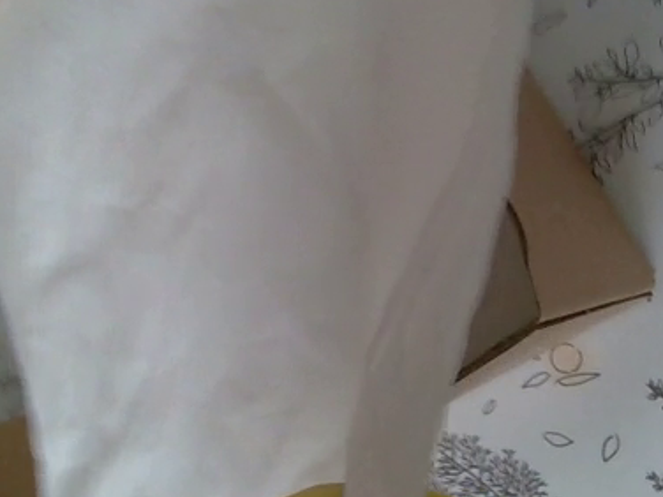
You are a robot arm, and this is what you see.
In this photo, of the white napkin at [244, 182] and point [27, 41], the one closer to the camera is the white napkin at [244, 182].
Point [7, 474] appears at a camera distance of 23.4 cm.
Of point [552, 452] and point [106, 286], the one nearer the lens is point [552, 452].
